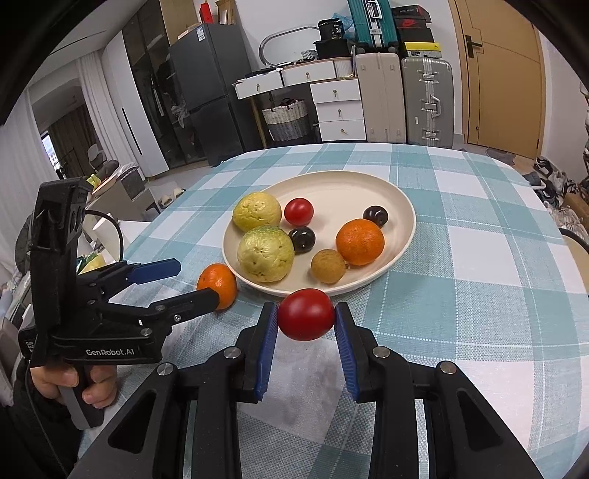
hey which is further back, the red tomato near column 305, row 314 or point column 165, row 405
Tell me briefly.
The red tomato near column 305, row 314, it's more distant.
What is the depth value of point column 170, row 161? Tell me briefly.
262.2 centimeters or so.
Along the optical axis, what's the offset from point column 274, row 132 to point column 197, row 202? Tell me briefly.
About -144.0 centimeters.
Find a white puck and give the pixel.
I can't find the white puck in this picture.
